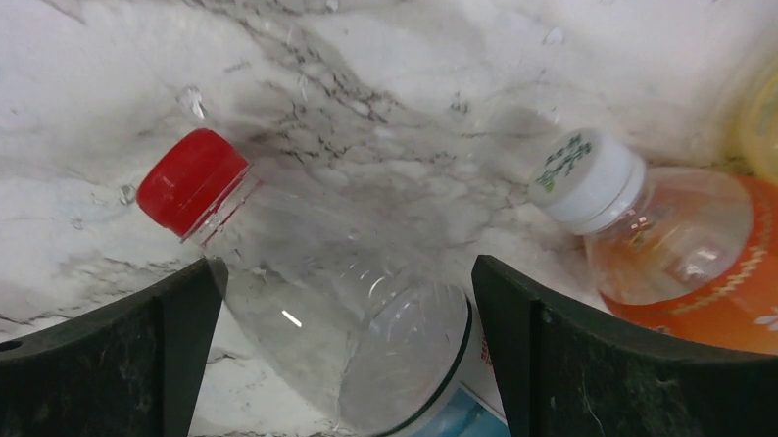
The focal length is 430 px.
### To move the white cap @ 589,177 toward the frame edge it is already nearest, should the wrist yaw left or right?
Left.

### If one arm comes in from the left edge of the photo and another from the right, which arm is nearer to the bottle @ 675,224, right or left?
Right.

### Which half of a mirrored copy of this photo contains the bottle @ 675,224, right or left?
Left.

### If this image were rotated 180 degrees, which side of the gripper would the white cap @ 589,177 be on, left or right?
Left.

